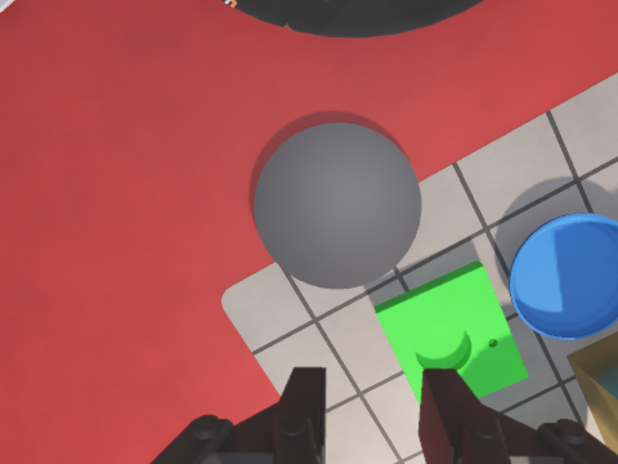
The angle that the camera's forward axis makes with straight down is 11 deg.
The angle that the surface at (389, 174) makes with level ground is 0 deg.
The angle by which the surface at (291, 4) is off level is 23 deg.
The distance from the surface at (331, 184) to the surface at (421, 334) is 10.7cm.
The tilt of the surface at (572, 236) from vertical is 90 deg.
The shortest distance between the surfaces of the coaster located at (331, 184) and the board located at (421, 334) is 1.6cm.
